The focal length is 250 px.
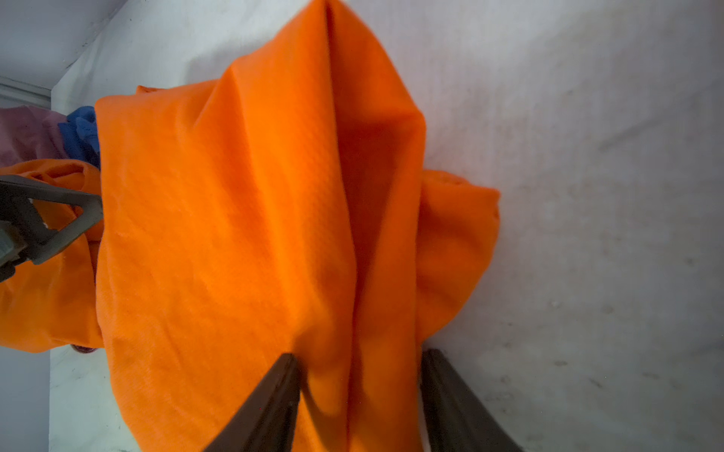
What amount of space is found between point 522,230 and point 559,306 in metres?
0.024

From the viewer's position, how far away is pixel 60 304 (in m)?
0.225

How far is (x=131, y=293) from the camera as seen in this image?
12.9cm

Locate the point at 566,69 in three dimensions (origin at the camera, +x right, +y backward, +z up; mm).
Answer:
(63, -77, 43)

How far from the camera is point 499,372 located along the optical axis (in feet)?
0.283

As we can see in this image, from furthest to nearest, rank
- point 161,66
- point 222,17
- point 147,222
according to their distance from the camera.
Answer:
point 161,66 > point 222,17 > point 147,222

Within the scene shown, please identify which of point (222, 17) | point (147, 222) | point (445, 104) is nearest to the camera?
point (445, 104)

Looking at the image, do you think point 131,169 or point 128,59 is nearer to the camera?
point 131,169

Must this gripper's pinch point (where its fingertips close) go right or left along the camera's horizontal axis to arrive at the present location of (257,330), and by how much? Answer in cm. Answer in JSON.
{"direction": "left", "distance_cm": 3.9}

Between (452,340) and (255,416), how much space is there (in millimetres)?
68

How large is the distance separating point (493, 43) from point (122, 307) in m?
0.200

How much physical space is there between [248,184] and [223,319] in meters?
0.056

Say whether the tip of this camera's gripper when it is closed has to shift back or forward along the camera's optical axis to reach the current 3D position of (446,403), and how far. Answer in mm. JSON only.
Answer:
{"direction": "back", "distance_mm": 21}

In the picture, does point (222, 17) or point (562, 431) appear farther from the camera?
point (222, 17)

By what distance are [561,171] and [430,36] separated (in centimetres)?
6.6

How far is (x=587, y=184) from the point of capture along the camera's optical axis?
0.244 ft

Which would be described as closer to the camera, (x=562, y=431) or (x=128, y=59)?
(x=562, y=431)

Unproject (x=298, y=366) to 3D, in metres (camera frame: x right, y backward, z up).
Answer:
(-0.019, -0.081, -0.043)

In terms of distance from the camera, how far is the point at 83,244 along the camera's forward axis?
0.236 m

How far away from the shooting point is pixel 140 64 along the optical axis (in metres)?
0.243

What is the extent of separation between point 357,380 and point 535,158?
0.085 meters

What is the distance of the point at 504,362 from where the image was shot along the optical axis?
0.085 m

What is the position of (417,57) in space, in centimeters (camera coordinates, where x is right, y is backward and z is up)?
(2.4, -10.0, 6.0)

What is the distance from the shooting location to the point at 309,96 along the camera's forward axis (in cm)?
6.1

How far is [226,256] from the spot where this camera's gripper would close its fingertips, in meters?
0.064

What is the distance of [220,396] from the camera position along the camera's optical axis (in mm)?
104

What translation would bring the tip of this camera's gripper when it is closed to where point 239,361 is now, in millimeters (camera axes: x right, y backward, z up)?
(-48, -6, -2)
